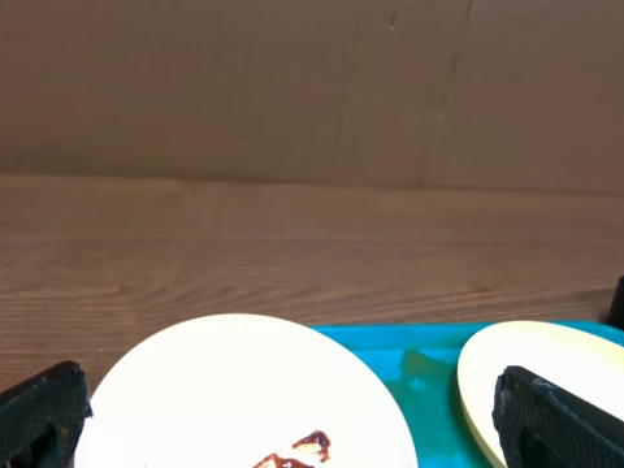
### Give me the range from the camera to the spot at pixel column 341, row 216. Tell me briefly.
Estimated at 21.5 inches.

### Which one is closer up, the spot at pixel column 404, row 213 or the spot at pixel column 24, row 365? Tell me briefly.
the spot at pixel column 24, row 365

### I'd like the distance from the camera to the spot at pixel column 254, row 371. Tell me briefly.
11.2 inches from the camera.

